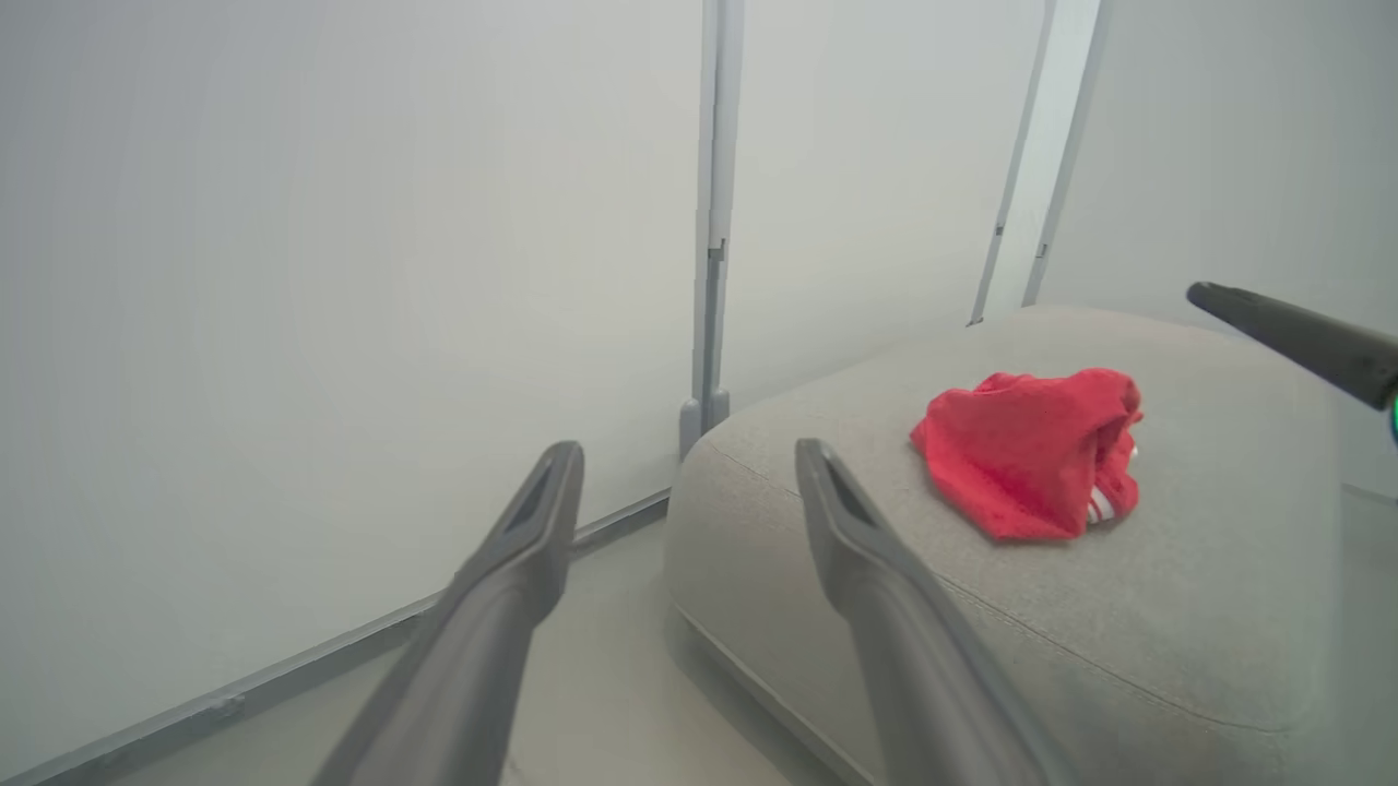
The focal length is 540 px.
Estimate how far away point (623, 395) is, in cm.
81.2
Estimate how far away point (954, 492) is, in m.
0.429
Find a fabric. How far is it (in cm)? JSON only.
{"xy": [1021, 440], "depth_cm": 40.4}
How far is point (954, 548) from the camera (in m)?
0.403
